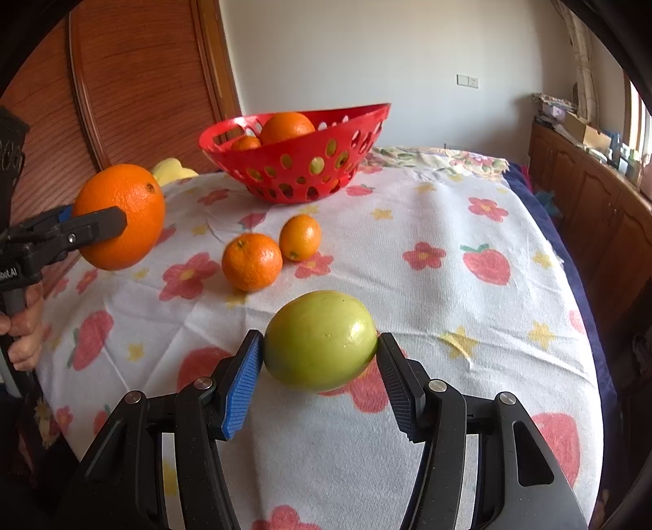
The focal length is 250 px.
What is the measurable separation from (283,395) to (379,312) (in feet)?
0.266

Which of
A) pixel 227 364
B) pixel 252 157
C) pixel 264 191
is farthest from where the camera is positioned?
pixel 264 191

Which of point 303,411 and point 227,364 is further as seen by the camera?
point 303,411

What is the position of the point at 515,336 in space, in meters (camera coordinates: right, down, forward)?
(0.132, 0.045, 0.127)

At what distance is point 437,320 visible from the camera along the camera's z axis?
14.9cm

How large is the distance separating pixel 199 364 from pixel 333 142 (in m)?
0.205

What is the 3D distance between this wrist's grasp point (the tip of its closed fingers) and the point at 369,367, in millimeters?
34

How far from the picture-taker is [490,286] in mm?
161

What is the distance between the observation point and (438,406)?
2.50 inches

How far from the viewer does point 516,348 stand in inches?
4.77

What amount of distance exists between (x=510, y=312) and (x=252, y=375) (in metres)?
0.173

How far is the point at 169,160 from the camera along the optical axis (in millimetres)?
666

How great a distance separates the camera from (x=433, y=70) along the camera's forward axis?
4.077 feet

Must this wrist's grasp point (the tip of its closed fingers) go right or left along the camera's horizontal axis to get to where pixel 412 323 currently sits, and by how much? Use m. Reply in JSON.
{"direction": "right", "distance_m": 0.058}

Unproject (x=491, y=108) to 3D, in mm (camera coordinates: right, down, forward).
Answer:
(1294, -1213, 1257)

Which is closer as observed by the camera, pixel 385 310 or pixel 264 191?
pixel 385 310

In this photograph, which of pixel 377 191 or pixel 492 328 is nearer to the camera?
pixel 492 328

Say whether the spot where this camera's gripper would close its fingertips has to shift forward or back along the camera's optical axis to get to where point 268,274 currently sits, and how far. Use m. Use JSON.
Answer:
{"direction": "forward", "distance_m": 0.043}

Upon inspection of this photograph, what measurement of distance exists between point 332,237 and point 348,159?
82mm

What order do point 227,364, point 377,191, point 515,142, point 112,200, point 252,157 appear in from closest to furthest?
point 227,364 < point 112,200 < point 252,157 < point 377,191 < point 515,142

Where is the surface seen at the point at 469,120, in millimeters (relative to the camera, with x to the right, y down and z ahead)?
(1143, -1135, 1410)

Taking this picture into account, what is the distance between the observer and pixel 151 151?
0.763 m

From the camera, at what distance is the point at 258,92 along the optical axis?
1.758 metres

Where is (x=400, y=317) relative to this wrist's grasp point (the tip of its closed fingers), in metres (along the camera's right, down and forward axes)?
(0.052, -0.005, 0.027)

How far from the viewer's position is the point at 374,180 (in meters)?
0.310

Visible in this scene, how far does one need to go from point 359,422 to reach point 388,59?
205.6 centimetres

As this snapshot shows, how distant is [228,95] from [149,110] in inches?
52.91
